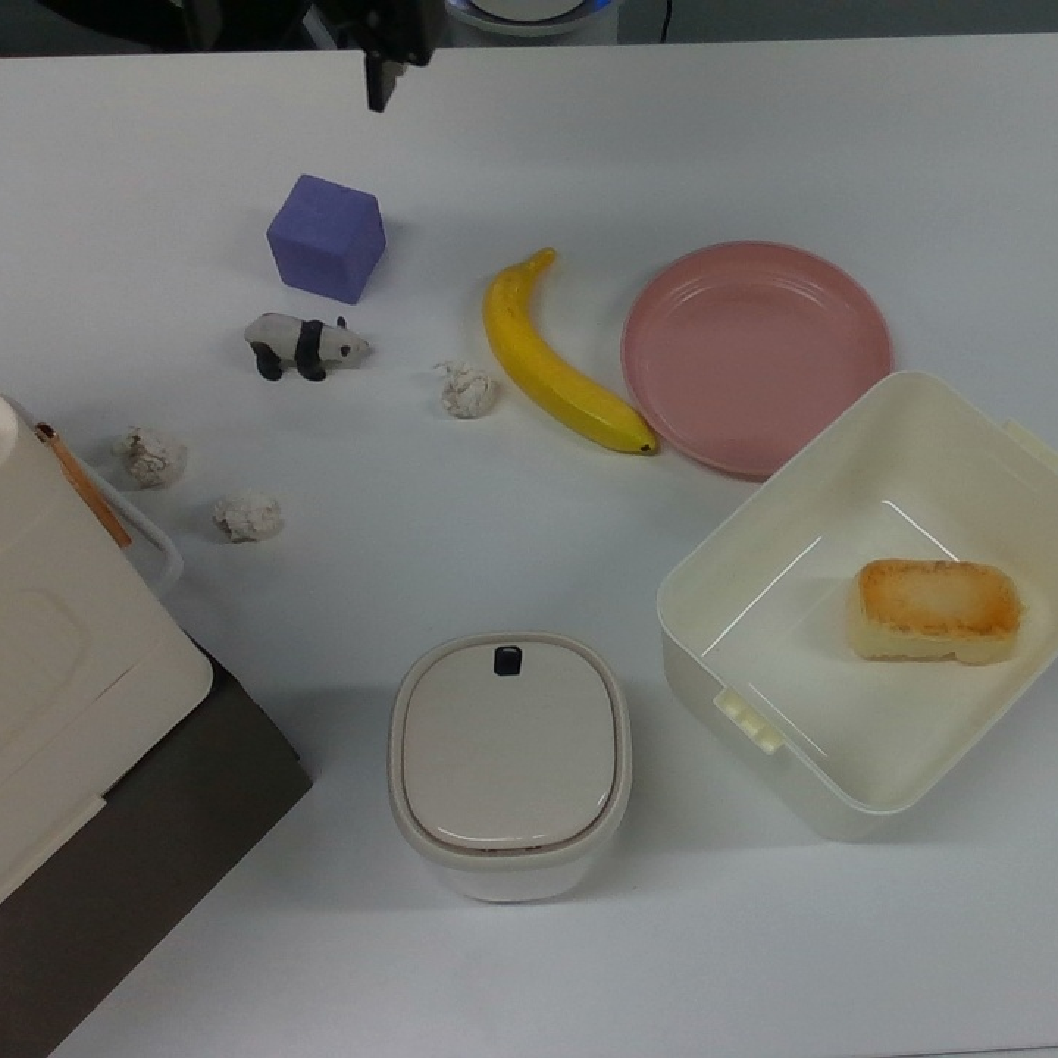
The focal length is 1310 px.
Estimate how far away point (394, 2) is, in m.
0.581
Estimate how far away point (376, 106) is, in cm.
64.8
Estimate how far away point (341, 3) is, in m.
0.590
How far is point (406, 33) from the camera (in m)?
0.595
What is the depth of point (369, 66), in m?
0.624
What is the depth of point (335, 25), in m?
0.598
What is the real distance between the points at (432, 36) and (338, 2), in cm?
4.6
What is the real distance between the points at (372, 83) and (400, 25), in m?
0.048
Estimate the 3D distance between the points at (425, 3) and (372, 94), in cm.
6.6
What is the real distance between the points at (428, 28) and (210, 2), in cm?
11.9
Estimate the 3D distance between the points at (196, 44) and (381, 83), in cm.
9.7
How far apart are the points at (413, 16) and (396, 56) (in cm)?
3.6
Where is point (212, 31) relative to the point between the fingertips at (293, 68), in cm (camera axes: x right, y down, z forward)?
-3.9, -1.7, -0.5
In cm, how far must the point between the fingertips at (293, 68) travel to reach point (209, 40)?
4.3
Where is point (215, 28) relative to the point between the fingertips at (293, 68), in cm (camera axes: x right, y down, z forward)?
-3.9, -2.0, -0.1
